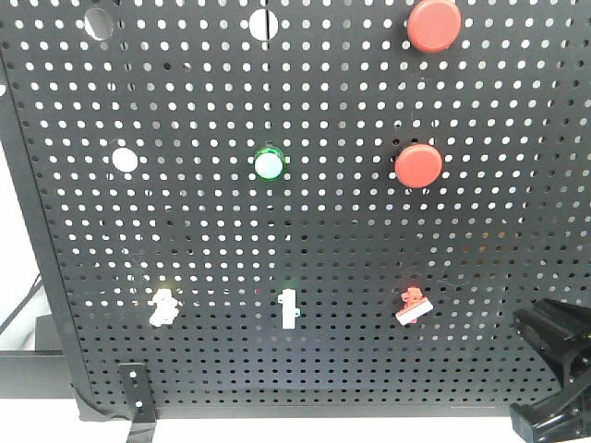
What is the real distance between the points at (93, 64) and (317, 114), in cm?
18.5
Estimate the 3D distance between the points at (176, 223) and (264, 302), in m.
0.12
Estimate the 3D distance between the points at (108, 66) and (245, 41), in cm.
11.3
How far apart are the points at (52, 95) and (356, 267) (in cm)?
31.1
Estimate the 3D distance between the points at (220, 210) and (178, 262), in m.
0.07
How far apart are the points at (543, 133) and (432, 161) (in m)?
0.10
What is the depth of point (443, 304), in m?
0.47
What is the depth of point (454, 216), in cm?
42.9
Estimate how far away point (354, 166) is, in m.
0.40
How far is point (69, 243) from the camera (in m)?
0.44
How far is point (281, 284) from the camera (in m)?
0.46
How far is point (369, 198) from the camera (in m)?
0.42
